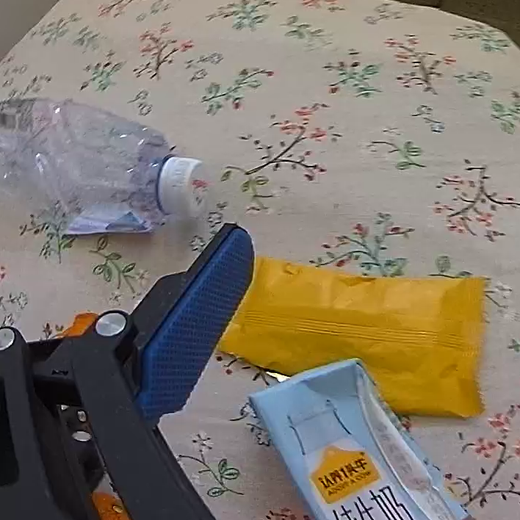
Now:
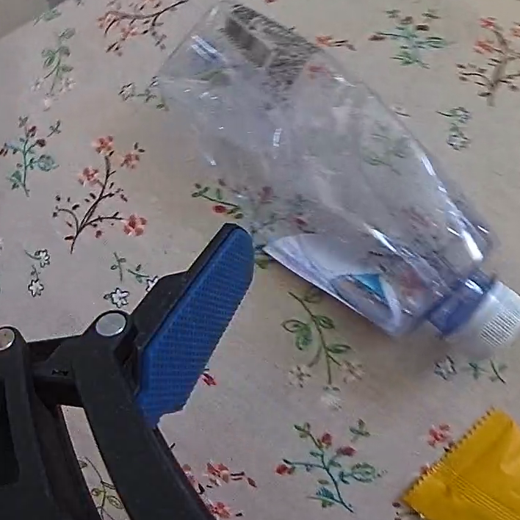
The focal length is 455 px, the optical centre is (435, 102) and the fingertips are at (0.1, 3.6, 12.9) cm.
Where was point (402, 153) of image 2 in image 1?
[112, 132]
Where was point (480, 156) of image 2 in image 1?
[161, 109]
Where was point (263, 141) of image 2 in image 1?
[37, 173]
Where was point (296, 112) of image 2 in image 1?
[48, 143]
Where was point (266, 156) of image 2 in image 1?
[43, 180]
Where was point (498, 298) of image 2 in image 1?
[168, 165]
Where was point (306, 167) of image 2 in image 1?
[61, 169]
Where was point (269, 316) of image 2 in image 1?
[85, 272]
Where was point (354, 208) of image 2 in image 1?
[95, 177]
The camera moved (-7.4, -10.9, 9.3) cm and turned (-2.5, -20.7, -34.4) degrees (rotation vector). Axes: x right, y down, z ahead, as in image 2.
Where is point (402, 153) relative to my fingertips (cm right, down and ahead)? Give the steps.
In image 1: (112, 132)
Lens distortion: too large to triangulate
Depth by eye ≈ 16.6 cm
Right of the camera = (x - centre x) · depth / focal length = (402 - 435) · 16.6 / 455 = -1.2 cm
Down from the camera = (y - centre y) · depth / focal length = (153 - 102) · 16.6 / 455 = 1.9 cm
From the fingertips = (right, down, depth) - fingertips = (-1.2, 1.9, 16.6) - (0.1, 3.6, 12.9) = (-1.3, -1.7, 3.7) cm
Would closing now pinch that exact spot? no
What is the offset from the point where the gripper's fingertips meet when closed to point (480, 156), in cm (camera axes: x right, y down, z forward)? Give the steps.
In image 1: (161, 109)
Lens distortion: too large to triangulate
Depth by eye ≈ 22.0 cm
Right of the camera = (x - centre x) · depth / focal length = (480 - 435) · 22.0 / 455 = 2.2 cm
Down from the camera = (y - centre y) · depth / focal length = (156 - 102) · 22.0 / 455 = 2.6 cm
From the fingertips = (right, down, depth) - fingertips = (2.2, 2.6, 22.0) - (0.1, 3.6, 12.9) = (2.1, -1.0, 9.1) cm
Would closing now pinch that exact spot? no
